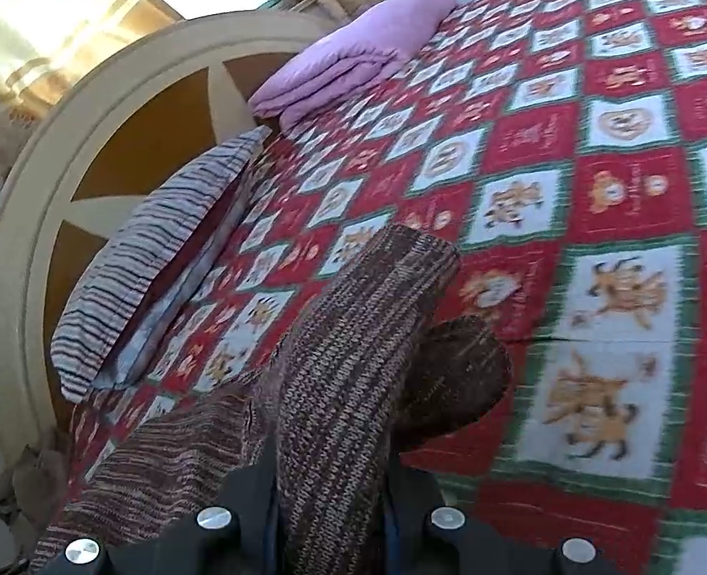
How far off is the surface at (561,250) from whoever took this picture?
0.271 m
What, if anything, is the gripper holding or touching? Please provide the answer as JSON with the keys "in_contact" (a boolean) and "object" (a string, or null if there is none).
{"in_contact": true, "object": "brown ribbed knit garment"}
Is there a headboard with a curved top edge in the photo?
Yes, a headboard with a curved top edge is visible.
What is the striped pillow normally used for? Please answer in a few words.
Supporting the head during sleep.
